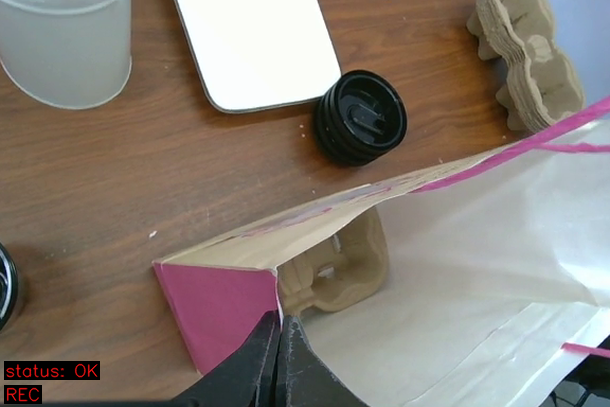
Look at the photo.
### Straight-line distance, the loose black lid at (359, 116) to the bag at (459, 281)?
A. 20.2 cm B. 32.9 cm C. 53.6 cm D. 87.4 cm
A.

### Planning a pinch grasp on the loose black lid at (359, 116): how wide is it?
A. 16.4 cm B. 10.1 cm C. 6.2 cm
B.

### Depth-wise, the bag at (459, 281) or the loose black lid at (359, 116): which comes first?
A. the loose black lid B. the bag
B.

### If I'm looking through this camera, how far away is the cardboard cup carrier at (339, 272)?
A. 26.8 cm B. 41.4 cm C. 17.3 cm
B.

